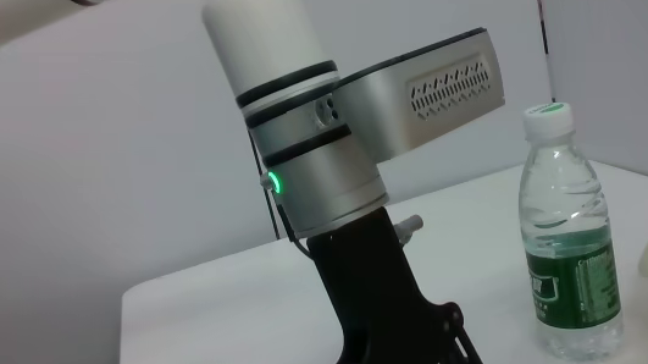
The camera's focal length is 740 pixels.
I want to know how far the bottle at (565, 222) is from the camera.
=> 49.1 cm.
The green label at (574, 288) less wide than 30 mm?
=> No.
